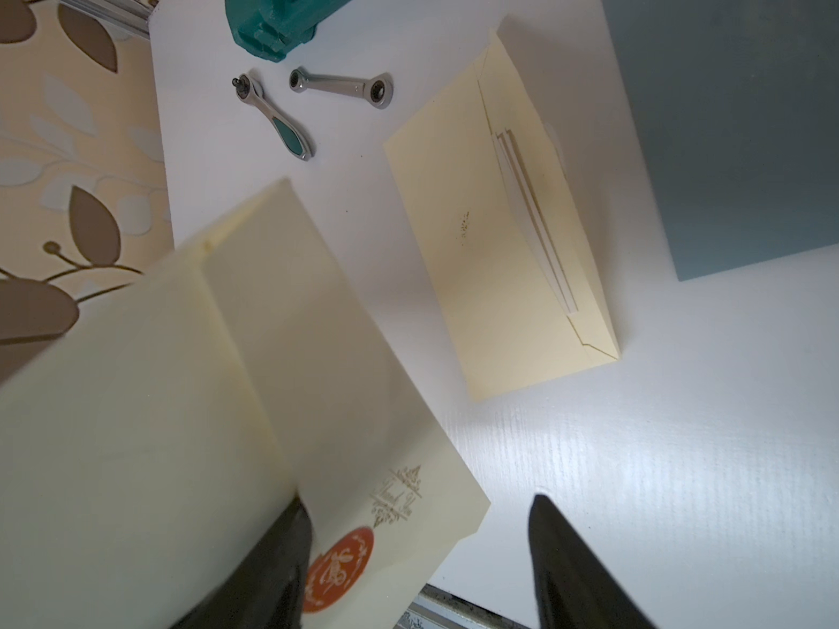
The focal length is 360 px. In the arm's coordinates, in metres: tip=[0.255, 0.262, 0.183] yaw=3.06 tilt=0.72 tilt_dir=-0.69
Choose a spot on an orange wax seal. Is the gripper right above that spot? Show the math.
Orange wax seal: pixel (339, 567)
Where the gripper would land: (573, 380)
Error right in the picture ≈ -0.021 m
Error up in the picture ≈ -0.017 m
Picture right, in the arm's axes = (cos(yaw), sin(yaw)) = (cos(3.06), sin(3.06)) = (-0.997, 0.082)
Picture up, in the arm's axes = (-sin(yaw), cos(yaw)) = (-0.082, -0.997)
Move = error right * picture right + error up * picture up = -0.021 * (-0.997, 0.082) + (-0.017) * (-0.082, -0.997) = (0.022, 0.015) m
Goal = tip + move = (0.255, 0.262) + (0.022, 0.015) = (0.277, 0.277) m
Distance to move = sqrt(0.022^2 + 0.015^2) = 0.027 m
Lined up (within 0.02 m)? 0.027 >= 0.02, so no
